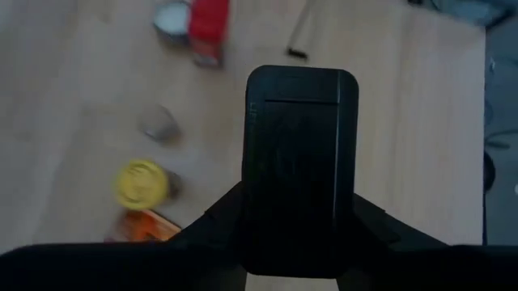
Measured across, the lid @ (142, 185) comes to 47mm.
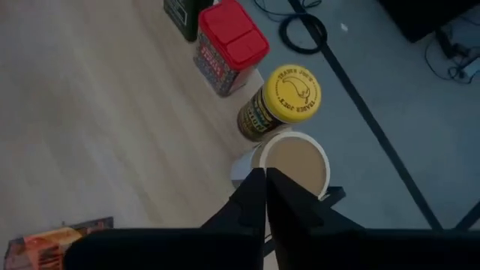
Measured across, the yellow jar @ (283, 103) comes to 43mm.
